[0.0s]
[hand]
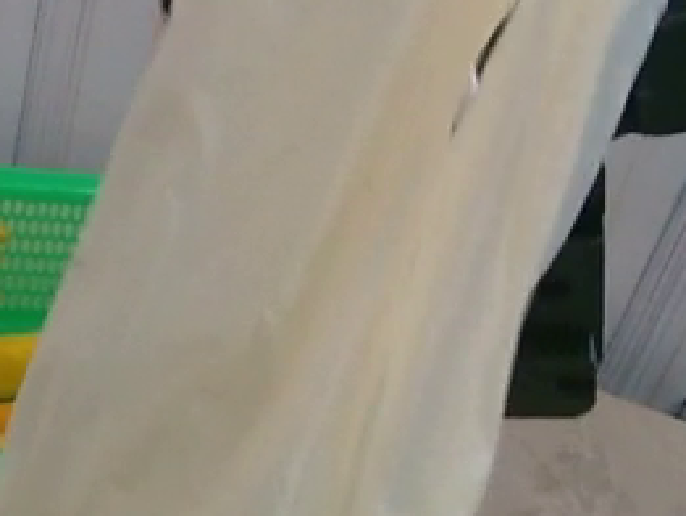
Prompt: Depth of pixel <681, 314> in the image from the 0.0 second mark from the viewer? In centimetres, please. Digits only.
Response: 82.1

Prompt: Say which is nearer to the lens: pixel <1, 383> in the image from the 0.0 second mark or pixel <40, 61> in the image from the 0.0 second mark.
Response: pixel <1, 383> in the image from the 0.0 second mark

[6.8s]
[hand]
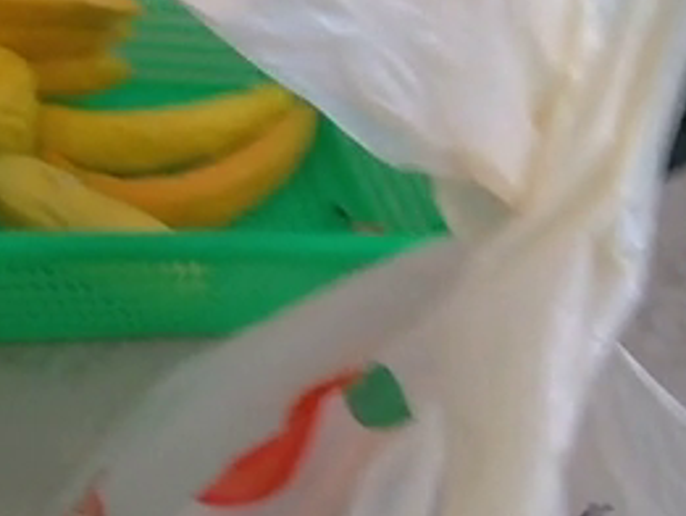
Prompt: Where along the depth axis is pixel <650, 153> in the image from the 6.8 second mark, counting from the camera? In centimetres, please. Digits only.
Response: 16.4

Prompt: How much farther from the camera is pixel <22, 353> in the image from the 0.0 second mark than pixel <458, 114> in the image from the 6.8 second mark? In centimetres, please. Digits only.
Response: 40.0

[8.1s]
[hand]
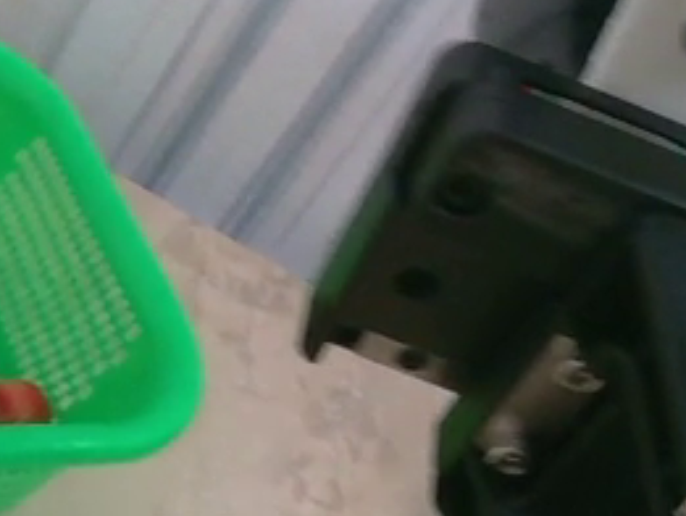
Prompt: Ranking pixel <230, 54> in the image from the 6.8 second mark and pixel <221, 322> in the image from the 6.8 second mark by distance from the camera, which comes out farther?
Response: pixel <230, 54> in the image from the 6.8 second mark

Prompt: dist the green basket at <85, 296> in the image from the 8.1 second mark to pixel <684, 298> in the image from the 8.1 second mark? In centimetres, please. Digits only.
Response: 35.9

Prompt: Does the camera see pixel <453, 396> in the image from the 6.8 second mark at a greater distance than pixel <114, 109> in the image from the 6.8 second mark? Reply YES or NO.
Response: NO

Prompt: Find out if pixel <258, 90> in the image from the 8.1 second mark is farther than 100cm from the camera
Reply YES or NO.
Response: NO

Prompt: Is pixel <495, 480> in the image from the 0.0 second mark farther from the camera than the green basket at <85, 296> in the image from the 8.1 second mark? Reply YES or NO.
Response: YES

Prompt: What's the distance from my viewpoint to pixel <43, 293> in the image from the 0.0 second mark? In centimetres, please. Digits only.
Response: 63.0

